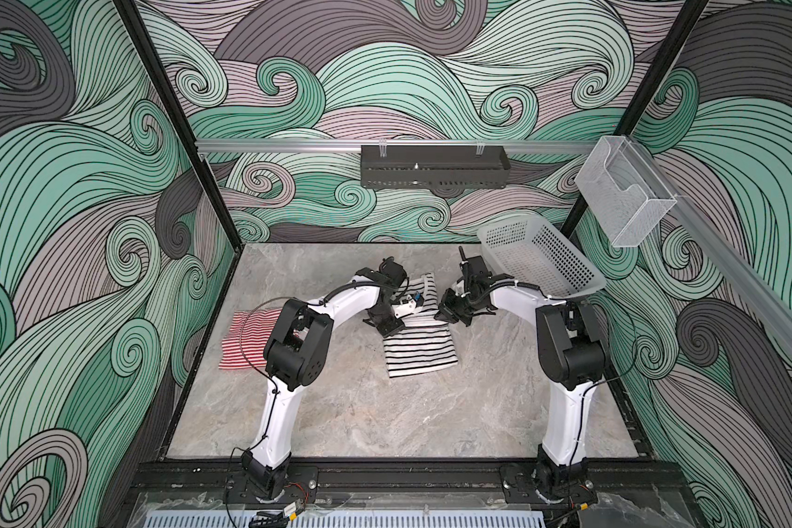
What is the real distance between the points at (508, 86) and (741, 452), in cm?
91.8
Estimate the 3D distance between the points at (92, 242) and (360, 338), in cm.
65.1
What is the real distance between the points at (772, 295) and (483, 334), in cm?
57.7
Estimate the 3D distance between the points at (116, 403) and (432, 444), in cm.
70.1
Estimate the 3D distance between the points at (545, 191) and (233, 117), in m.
0.974
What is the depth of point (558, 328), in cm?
55.1
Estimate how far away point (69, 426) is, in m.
0.611
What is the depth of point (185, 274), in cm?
96.6
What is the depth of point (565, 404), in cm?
58.1
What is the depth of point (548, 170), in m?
1.051
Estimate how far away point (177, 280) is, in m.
0.927
